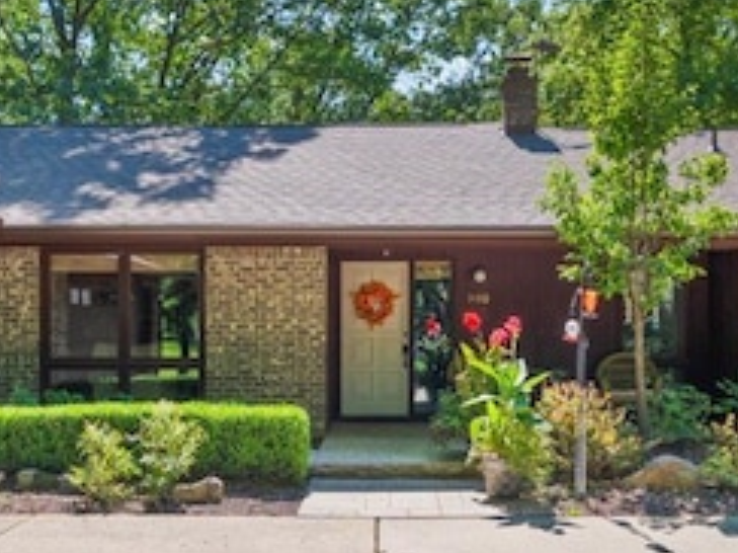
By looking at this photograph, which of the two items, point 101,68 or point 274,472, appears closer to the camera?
point 274,472

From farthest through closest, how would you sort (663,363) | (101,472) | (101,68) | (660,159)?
(101,68), (663,363), (660,159), (101,472)

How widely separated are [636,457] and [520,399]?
49.0 inches

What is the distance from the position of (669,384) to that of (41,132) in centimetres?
1047

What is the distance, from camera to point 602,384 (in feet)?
39.8

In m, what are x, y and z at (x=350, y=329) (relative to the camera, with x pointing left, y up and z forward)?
(0.25, -0.76, 13.38)

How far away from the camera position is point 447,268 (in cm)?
1331

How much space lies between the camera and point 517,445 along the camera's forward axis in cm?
862

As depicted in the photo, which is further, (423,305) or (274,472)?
(423,305)

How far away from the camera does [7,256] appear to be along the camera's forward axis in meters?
12.1

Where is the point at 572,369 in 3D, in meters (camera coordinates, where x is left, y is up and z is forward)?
(-2.66, -1.23, 12.60)

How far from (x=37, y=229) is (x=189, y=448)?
4297mm

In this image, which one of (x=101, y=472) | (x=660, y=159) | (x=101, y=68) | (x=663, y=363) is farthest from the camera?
(x=101, y=68)

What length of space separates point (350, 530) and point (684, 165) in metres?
5.18

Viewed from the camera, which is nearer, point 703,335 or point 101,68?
point 703,335

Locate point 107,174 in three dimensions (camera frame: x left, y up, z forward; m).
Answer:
(3.59, 1.37, 13.46)

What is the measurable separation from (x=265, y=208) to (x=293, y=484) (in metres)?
4.01

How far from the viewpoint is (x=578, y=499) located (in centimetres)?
819

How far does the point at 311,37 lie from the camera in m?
27.2

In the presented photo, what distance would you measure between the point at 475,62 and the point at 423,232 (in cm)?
1979

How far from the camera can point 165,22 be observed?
1119 inches

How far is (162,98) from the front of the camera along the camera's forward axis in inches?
994

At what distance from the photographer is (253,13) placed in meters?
27.1
